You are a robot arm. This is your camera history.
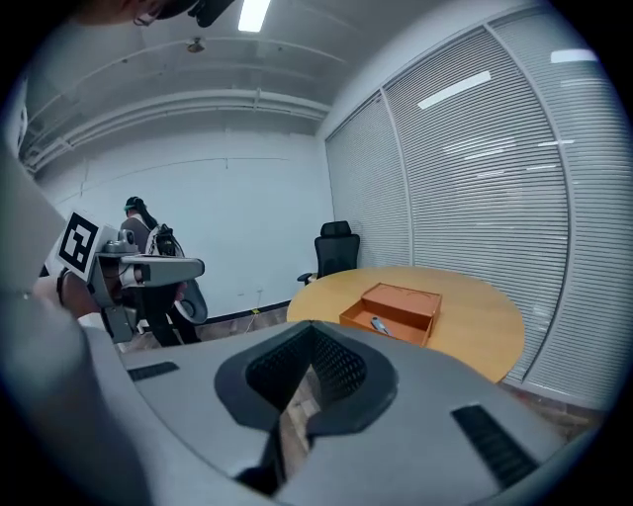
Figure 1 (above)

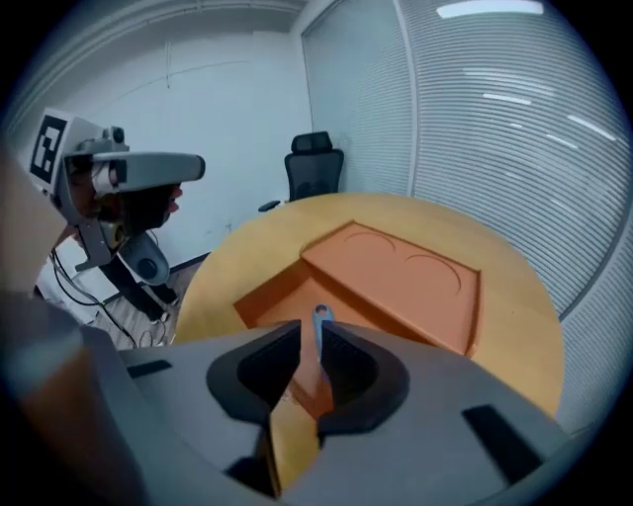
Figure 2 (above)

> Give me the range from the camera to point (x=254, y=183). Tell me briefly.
That's 1.57 m.
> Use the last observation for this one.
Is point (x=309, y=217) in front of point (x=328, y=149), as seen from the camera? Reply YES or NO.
YES
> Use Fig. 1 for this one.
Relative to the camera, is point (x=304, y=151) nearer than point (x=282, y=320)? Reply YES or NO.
NO
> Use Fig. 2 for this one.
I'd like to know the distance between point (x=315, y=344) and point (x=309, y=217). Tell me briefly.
0.42 m
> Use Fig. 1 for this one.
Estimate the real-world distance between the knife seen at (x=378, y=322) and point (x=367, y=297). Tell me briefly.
Approximately 0.10 m.
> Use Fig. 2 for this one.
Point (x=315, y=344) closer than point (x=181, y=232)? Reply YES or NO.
YES
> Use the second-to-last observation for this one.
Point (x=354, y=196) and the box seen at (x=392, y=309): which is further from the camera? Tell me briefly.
Point (x=354, y=196).
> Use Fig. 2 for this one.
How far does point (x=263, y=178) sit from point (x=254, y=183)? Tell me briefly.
I get 0.12 m.
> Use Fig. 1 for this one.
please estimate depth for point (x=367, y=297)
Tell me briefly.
I'd say 0.49 m.
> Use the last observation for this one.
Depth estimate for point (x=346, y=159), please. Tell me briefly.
About 1.16 m.
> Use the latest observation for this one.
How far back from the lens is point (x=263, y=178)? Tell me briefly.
1.59 m, roughly.
